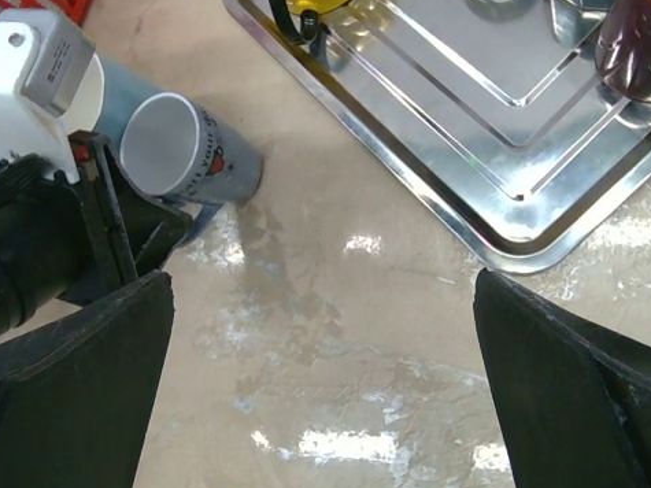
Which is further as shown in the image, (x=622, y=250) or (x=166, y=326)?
(x=622, y=250)

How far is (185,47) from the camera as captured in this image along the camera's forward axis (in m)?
0.460

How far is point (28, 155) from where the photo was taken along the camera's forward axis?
247 mm

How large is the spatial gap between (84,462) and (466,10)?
0.366 meters

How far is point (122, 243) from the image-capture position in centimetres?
28.5

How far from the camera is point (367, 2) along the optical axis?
0.397 m

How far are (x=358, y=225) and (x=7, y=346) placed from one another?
30.1 centimetres

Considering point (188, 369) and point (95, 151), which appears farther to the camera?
point (188, 369)

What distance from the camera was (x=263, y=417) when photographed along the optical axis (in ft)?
1.301

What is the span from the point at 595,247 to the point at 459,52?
157 mm

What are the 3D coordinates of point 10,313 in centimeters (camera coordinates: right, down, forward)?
(-14.1, 3.1, 24.0)

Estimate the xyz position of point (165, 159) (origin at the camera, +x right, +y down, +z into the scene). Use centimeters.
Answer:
(-10.5, -5.5, 35.1)

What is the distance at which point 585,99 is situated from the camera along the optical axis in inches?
13.09

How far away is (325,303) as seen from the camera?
0.387 m

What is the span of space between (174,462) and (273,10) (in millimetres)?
344

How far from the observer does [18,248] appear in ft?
0.797

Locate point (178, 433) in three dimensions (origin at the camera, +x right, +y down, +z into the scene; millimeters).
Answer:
(-114, 147, 423)

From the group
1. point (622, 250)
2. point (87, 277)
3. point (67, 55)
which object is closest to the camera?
point (67, 55)

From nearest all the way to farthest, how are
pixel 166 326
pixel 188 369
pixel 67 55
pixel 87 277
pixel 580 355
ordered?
pixel 580 355
pixel 166 326
pixel 67 55
pixel 87 277
pixel 188 369

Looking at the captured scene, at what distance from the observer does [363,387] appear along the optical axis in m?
0.370

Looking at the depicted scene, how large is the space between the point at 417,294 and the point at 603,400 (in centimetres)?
28.3

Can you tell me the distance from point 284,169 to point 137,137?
0.109m

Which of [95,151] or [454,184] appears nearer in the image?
[95,151]
